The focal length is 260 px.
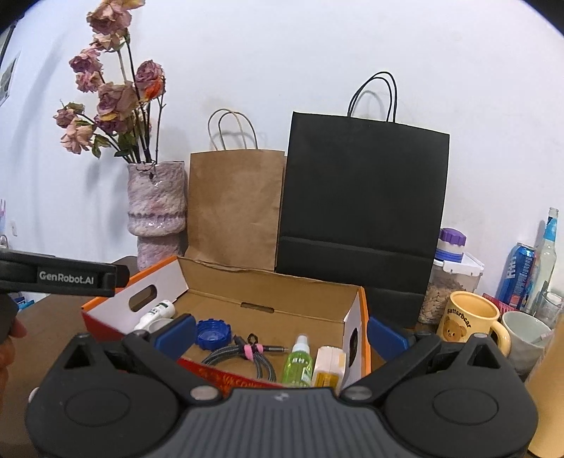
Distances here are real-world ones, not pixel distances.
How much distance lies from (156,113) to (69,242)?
24.20 inches

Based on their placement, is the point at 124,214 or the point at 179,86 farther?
the point at 124,214

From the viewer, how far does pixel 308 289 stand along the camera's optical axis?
0.414 metres

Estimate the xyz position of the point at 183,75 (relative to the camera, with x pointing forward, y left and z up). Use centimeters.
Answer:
(48.2, 23.6, 42.6)

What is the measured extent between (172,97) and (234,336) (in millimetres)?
553

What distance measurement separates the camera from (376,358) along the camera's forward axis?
333 mm

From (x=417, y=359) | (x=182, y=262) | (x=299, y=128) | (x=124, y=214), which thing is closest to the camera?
(x=417, y=359)

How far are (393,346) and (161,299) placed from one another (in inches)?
15.39

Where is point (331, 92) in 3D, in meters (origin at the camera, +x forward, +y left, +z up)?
(0.434, -0.094, 0.316)

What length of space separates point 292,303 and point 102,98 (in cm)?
48.9

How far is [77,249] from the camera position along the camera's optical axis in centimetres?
73.8

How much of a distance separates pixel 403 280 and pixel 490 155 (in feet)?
1.123

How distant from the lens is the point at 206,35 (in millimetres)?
438

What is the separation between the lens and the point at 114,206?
638 mm

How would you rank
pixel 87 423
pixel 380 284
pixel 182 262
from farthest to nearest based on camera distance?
1. pixel 182 262
2. pixel 380 284
3. pixel 87 423

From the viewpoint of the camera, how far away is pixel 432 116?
1.312ft

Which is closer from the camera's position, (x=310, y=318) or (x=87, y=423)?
(x=87, y=423)

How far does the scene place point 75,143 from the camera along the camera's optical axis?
1.165ft

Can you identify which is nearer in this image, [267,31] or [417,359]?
[417,359]

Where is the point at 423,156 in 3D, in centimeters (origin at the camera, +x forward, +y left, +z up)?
(33.5, -21.2, 14.9)

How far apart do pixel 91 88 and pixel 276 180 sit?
1.577 feet

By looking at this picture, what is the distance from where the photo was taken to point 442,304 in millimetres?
396

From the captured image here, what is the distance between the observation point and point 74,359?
6.1 centimetres
